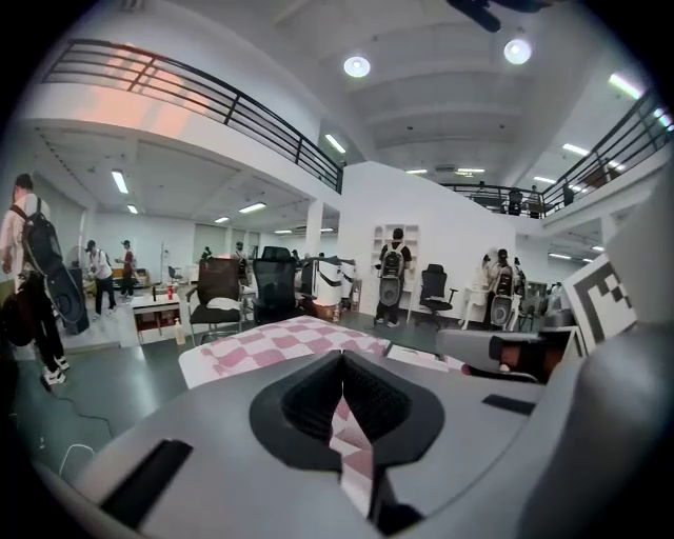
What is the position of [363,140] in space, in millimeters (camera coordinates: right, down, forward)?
(848, -4736, 4774)

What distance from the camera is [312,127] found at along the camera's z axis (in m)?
3.106

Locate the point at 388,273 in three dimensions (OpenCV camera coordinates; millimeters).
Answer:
(812, 31, 2646)

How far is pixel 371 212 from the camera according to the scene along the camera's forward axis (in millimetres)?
3581

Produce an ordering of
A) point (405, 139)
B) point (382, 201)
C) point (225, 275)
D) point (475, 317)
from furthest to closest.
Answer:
1. point (405, 139)
2. point (382, 201)
3. point (475, 317)
4. point (225, 275)

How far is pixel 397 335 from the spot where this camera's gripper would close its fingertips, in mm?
2530

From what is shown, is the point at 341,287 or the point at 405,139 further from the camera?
the point at 405,139

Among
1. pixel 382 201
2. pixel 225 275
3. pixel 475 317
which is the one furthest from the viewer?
pixel 382 201

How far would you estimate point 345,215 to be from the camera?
389.9cm

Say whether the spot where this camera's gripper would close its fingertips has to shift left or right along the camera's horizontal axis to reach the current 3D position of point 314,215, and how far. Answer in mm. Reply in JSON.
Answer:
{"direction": "left", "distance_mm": 571}

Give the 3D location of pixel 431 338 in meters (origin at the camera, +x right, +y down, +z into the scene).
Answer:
(1.413, 1.046, 2.180)

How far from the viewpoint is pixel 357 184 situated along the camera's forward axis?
147.91 inches

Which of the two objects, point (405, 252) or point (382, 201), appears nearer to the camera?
point (405, 252)

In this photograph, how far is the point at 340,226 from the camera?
13.008 ft

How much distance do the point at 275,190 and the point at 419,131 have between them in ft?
18.105

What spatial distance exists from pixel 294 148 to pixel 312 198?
3.719 feet

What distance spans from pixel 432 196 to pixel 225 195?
486.0 centimetres

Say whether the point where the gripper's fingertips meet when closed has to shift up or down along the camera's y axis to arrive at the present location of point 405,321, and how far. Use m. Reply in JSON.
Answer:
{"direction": "down", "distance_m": 0.899}

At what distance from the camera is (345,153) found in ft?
16.979

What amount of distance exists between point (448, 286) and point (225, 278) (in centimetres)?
369.8

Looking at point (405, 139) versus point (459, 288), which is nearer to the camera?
point (459, 288)

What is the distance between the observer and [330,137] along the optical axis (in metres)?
4.558

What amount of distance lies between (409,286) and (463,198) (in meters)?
2.212

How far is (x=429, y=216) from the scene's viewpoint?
2.992 m

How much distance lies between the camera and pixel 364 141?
15.924 ft

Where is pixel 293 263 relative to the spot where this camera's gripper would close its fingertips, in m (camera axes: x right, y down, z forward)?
(-0.580, -0.147, 1.782)

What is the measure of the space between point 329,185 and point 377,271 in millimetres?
2498
